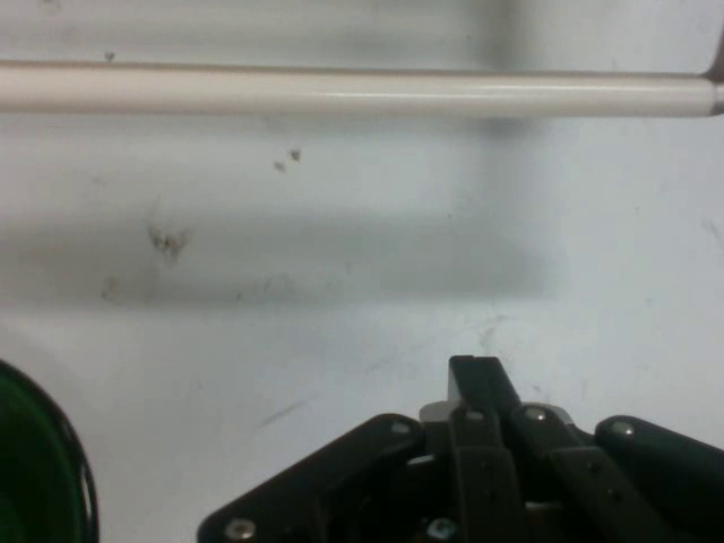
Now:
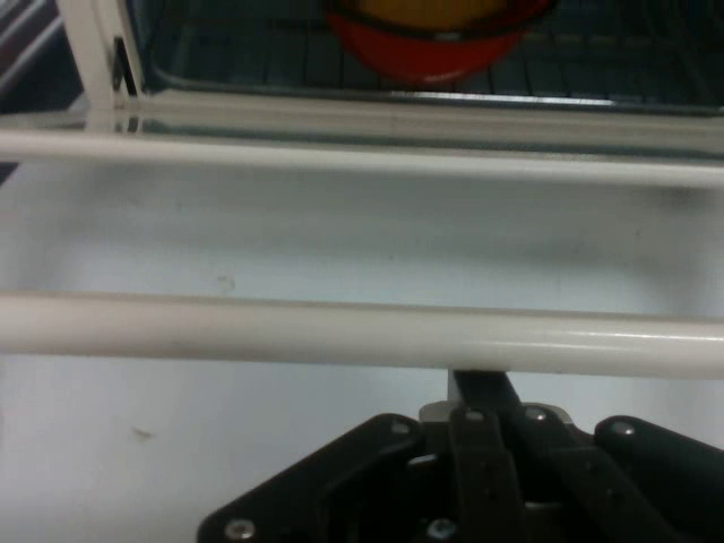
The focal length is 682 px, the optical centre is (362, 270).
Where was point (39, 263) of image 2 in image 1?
out of view
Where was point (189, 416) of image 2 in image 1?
[11, 122]
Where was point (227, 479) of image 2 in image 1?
[52, 171]
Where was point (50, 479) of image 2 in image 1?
out of view
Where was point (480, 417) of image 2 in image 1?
on the gripper
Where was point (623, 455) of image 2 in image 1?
on the gripper
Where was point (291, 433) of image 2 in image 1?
[111, 134]
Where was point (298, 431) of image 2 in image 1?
[118, 132]
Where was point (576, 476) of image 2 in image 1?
on the gripper
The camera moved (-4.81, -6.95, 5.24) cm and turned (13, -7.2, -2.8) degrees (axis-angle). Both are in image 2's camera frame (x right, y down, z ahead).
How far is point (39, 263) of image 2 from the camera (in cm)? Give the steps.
Same point in image 1: out of view, so can't triangulate
Estimated depth ≈ 38.0 cm
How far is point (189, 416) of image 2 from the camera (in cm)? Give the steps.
Same point in image 1: (11, 122)
Lens distortion: small
With the camera's turn undone = (11, 122) rotated by (-13, 7.2, 2.8) degrees = (124, 269)
Shift in y = 269 - 416 = -147 px
Pixels from centre = 269 - 270 = -1 px
Depth = (focal length · move down - pixels from centre · move ahead) / shift = (682 · (-6.95) - (-1) · 5.24) / (-147) = (-4739.9 - (-5.24)) / (-147) = -4734.66 / (-147) = 32.2 cm
